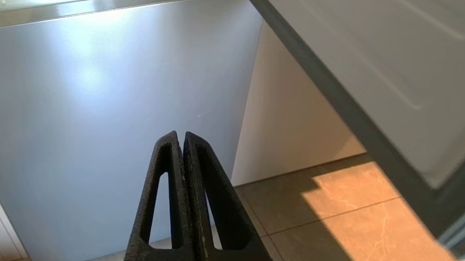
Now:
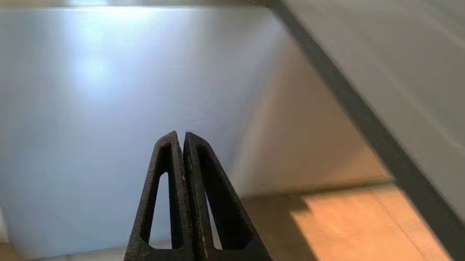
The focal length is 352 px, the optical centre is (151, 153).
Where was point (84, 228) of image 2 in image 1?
[97, 233]
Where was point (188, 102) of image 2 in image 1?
[180, 95]
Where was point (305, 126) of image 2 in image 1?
[302, 105]
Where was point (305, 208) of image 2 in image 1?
[315, 187]
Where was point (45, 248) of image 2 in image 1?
[62, 257]
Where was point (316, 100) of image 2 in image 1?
[309, 77]
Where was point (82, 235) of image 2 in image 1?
[96, 241]
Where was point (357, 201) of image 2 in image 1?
[367, 174]
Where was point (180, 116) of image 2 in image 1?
[174, 110]
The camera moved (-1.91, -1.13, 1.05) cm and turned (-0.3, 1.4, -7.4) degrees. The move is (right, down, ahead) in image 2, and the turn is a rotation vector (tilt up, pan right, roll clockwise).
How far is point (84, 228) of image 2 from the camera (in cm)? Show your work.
Same point in image 1: (97, 233)
Lens distortion: small
Corrected for the turn = (97, 233) rotated by (0.3, -1.4, 7.4) degrees = (78, 223)
Shift in x = 78 − 84 = -6 px, too small to triangulate
Estimated depth ≈ 101.3 cm
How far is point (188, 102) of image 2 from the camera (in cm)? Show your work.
Same point in image 1: (180, 95)
Lens distortion: small
Corrected for the turn = (180, 95) rotated by (0.3, -1.4, 7.4) degrees = (179, 97)
Shift in x = 179 − 188 = -9 px, too small to triangulate
Estimated depth ≈ 75.1 cm
